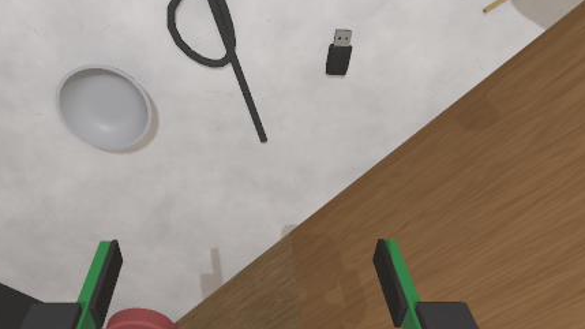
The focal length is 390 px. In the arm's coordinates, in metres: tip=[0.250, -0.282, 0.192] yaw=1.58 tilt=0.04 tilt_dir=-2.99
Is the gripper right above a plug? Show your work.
Plug: at (340, 53)
Spot straight below the gripper: (247, 54)
Offset right in the picture ≈ 0.073 m
Offset up in the picture ≈ 0.002 m
Picture right, in the arm's axes = (cos(yaw), sin(yaw)) = (cos(1.58), sin(1.58)) = (-0.009, 1.000)
Picture up, in the arm's axes = (-sin(yaw), cos(yaw)) = (-1.000, -0.009)
Move = offset right × picture right + offset up × picture up = 0.073 × (-0.009, 1.000) + 0.002 × (-1.000, -0.009) = (-0.003, 0.073) m
Target = tip + move = (0.250, -0.282) + (-0.003, 0.073) = (0.247, -0.209) m
Distance to move = √((-0.003)² + 0.073²) = 0.073 m
Lined up (within 0.02 m)? 0.073 ≥ 0.02, so no
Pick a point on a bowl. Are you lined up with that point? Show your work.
Bowl: at (102, 107)
Spot straight below the gripper: (247, 54)
Offset right in the picture ≈ -0.124 m
Offset up in the picture ≈ -0.044 m
Picture right, in the arm's axes = (cos(yaw), sin(yaw)) = (cos(1.58), sin(1.58)) = (-0.009, 1.000)
Picture up, in the arm's axes = (-sin(yaw), cos(yaw)) = (-1.000, -0.009)
Move = offset right × picture right + offset up × picture up = -0.124 × (-0.009, 1.000) + (-0.044) × (-1.000, -0.009) = (0.045, -0.124) m
Target = tip + move = (0.250, -0.282) + (0.045, -0.124) = (0.295, -0.406) m
Distance to move = √(0.045² + (-0.124)²) = 0.132 m
Lined up (within 0.02 m)? 0.132 ≥ 0.02, so no
